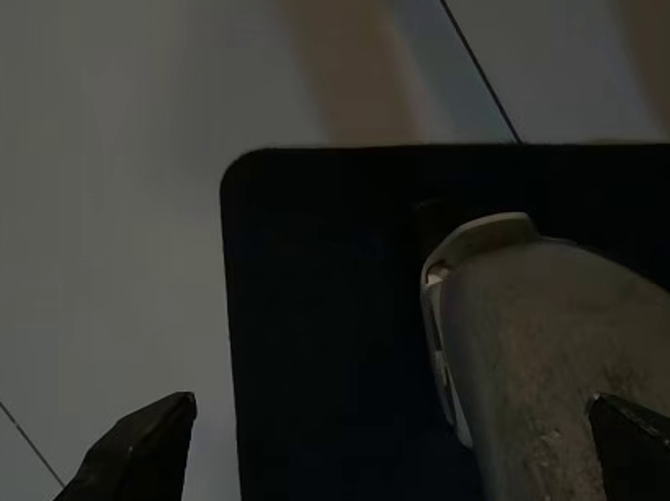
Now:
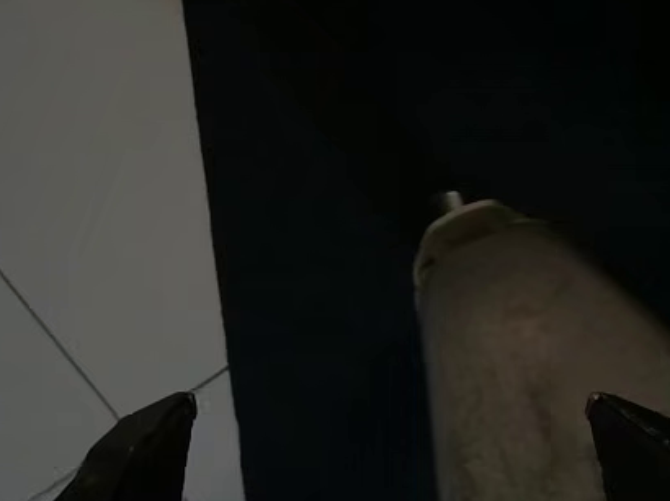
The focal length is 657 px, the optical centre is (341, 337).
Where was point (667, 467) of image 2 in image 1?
on the gripper
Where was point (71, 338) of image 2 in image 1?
out of view
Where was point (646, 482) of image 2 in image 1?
on the gripper
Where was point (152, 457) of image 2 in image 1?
on the gripper
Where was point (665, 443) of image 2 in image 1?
on the gripper
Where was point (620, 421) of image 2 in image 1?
on the gripper
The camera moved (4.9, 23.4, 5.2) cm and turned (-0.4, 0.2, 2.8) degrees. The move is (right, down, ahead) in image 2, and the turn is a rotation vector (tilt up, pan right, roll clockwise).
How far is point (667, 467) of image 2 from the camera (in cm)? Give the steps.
Match in image 1: it moves with the camera, so can't triangulate
Estimated depth ~ 8.6 cm
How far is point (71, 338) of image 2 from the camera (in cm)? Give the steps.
Match in image 1: out of view, so can't triangulate
Estimated depth ~ 62.7 cm
